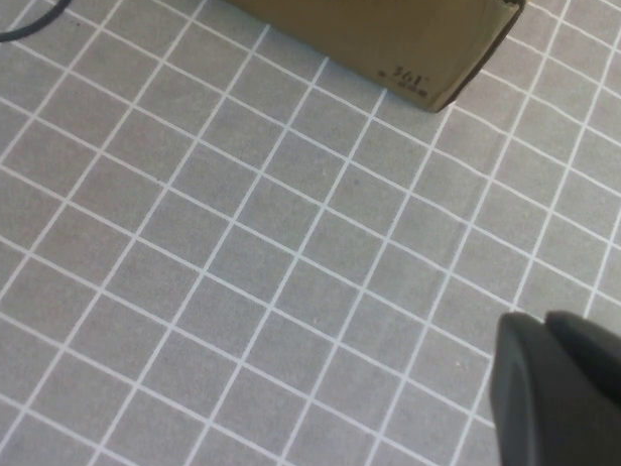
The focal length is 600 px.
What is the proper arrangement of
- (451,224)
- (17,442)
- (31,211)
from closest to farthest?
(17,442) < (31,211) < (451,224)

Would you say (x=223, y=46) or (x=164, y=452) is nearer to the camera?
(x=164, y=452)

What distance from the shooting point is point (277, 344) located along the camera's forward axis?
1.233 ft

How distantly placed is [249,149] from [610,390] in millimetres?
344

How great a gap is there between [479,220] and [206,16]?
241mm

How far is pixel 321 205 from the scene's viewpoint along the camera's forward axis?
40.9cm

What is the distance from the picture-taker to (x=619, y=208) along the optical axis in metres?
0.451

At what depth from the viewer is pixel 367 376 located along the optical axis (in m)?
0.380

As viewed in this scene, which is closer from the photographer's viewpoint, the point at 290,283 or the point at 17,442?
the point at 17,442

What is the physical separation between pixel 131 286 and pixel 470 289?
0.724 feet

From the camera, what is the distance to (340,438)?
36.7 cm

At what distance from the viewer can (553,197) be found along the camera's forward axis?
44.3 centimetres

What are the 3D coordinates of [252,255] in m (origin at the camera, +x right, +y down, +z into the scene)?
(-0.037, 0.015, 0.390)

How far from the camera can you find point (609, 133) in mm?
468

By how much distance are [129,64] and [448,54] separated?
210 mm

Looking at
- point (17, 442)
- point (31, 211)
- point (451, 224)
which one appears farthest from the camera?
point (451, 224)

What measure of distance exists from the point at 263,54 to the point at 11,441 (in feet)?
0.960

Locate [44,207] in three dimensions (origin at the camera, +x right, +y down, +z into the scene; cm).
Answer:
(-16.4, -1.6, 37.6)

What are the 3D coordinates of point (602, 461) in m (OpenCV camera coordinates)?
(0.034, 0.026, 0.070)

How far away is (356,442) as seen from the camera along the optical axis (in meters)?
0.368

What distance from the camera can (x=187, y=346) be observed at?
0.366 meters

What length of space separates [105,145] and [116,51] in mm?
69

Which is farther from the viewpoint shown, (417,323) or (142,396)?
(417,323)
